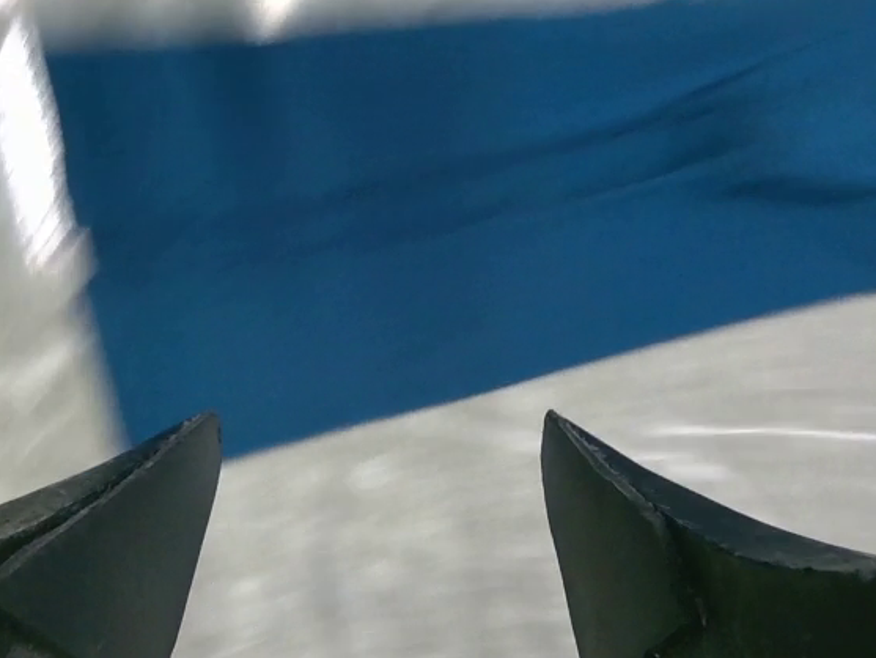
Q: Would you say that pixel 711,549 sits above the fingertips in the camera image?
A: No.
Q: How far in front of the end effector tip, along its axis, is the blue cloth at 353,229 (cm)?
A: About 20.0 cm.
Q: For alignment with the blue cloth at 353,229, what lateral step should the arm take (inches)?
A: Left: 0.9 in.
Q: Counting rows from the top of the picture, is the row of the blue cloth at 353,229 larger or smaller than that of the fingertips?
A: Smaller.
